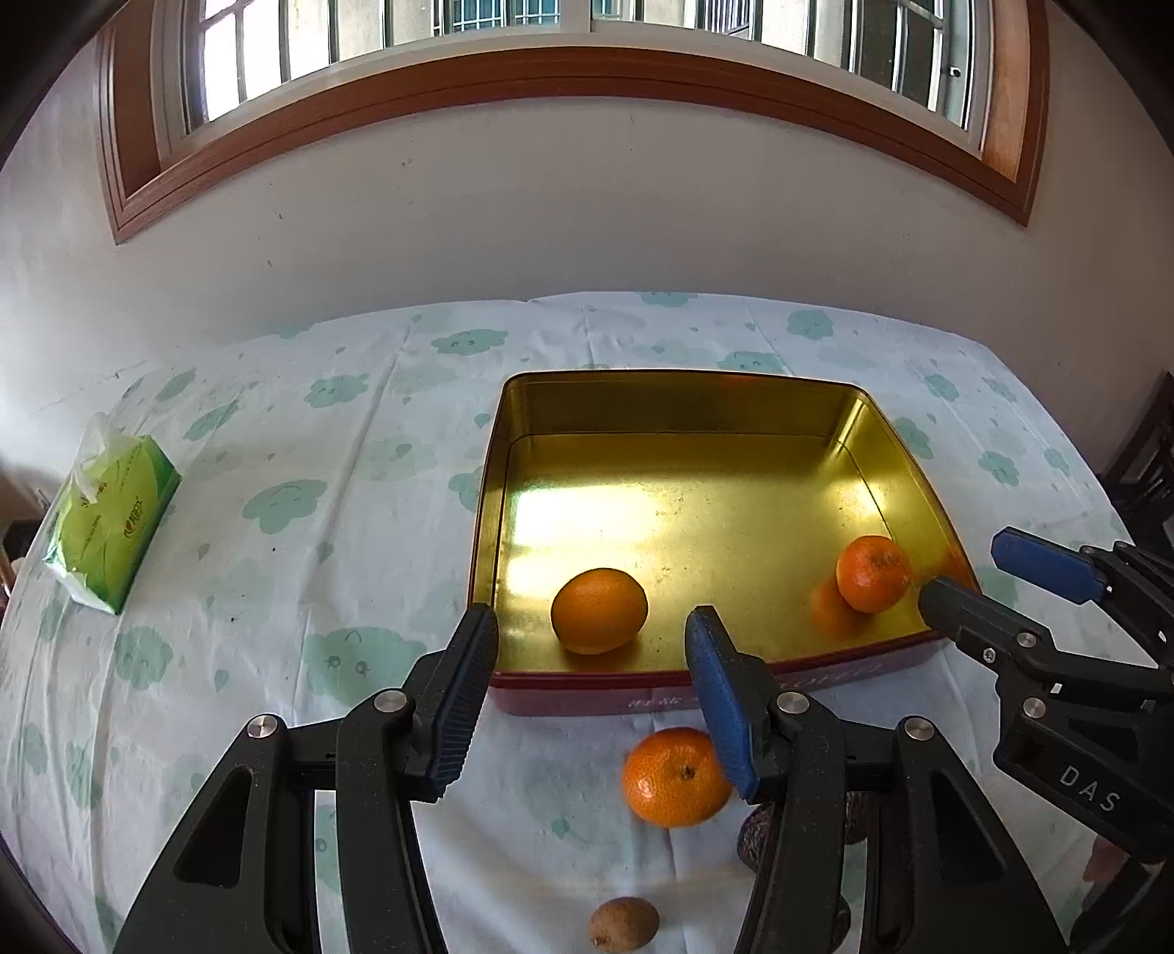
Operator: Would the robot find the smooth orange seen at <600, 610> narrow enough for its fingers, which open to 3 centimetres? Write 1 for yes and 0 for no.
Robot: 0
Operator: Does the gold tin seen at <705, 412> have to move farther from or closer to the camera to get to the smooth orange seen at <600, 610>?
Robot: closer
Operator: In this photo, which way must the smooth orange seen at <600, 610> travel vertically to reach the gold tin seen at <705, 412>: up or down?
Robot: up
